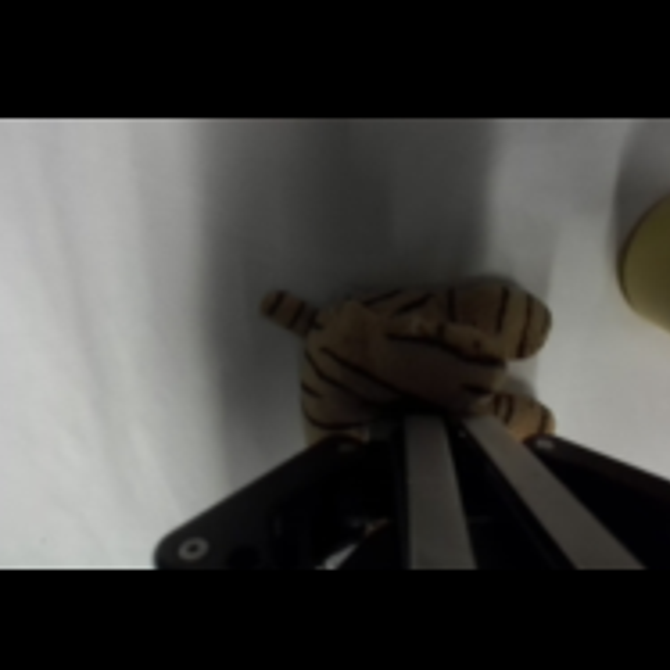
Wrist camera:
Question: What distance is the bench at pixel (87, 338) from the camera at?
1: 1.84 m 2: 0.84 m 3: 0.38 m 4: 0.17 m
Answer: 4

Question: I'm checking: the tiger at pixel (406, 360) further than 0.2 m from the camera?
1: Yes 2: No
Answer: 2

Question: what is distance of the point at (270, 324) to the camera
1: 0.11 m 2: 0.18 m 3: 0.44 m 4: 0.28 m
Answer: 2

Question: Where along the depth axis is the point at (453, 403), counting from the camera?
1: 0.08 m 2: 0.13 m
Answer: 2

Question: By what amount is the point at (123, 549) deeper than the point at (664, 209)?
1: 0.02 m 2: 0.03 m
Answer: 2

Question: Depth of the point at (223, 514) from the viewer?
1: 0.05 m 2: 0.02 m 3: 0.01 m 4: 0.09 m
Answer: 4

